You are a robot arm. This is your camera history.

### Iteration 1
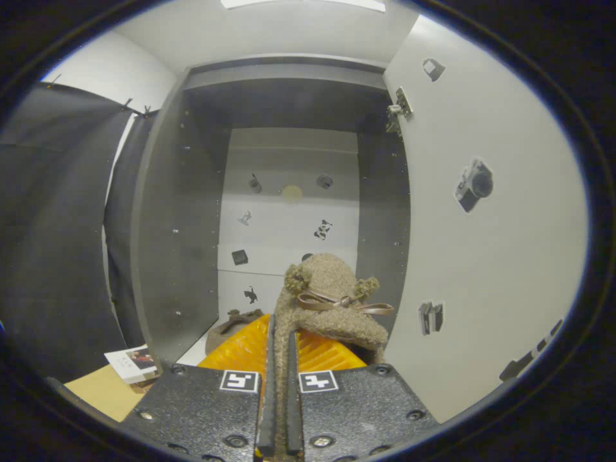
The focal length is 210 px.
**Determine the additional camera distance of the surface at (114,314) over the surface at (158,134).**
~38.2 centimeters

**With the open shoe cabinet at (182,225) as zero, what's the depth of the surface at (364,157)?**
~15.0 centimeters


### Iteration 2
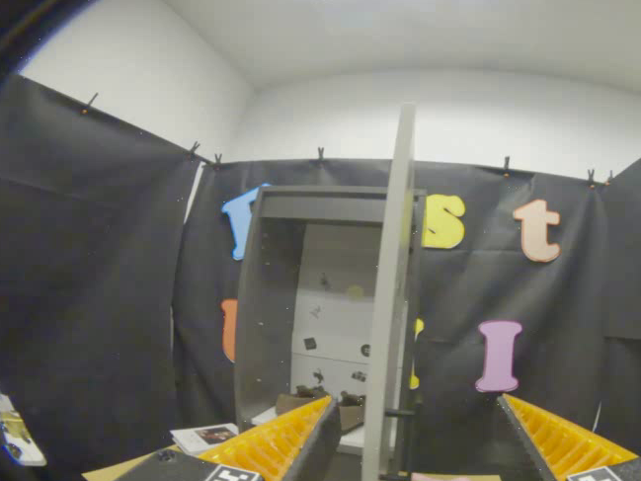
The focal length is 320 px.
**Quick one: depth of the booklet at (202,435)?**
~84.3 centimeters

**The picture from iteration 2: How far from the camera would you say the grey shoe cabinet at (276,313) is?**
~85.0 centimeters

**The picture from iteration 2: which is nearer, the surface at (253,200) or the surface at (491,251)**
the surface at (491,251)

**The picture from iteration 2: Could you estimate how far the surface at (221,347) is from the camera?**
~123.0 centimeters

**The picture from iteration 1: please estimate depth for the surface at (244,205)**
~48.4 centimeters

